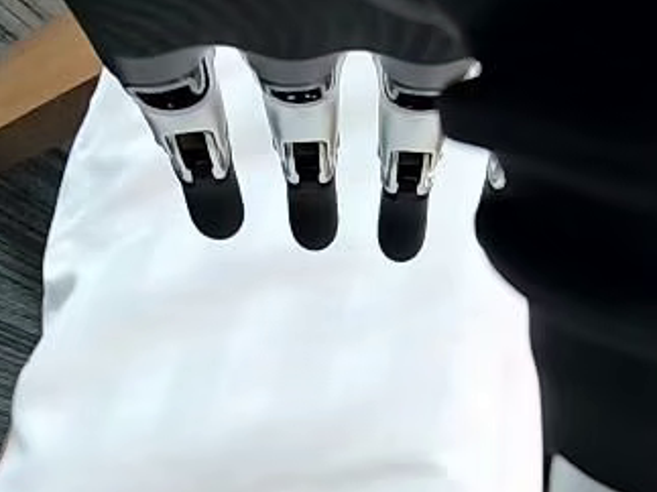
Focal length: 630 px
Prompt: The spot at pixel <108, 188> to the spot at pixel <340, 432>, how far in cm? Reply in plain English.
Response: 23.2 cm or so.

Prompt: What depth would a depth sensor at the camera report for the spot at pixel <340, 432> in cm? Reply in plain English.
Response: The spot at pixel <340, 432> sits about 28.7 cm away.

Prompt: Is the spot at pixel <49, 27> further away from the camera than the spot at pixel <454, 303>?
Response: Yes

Prompt: is the spot at pixel <90, 458> further away than 26 cm from cam
Response: Yes

Prompt: How much farther from the camera is the spot at pixel <108, 188> than the spot at pixel <393, 310> in cm? Reply in plain English.
Response: Around 11.4 cm, I think.

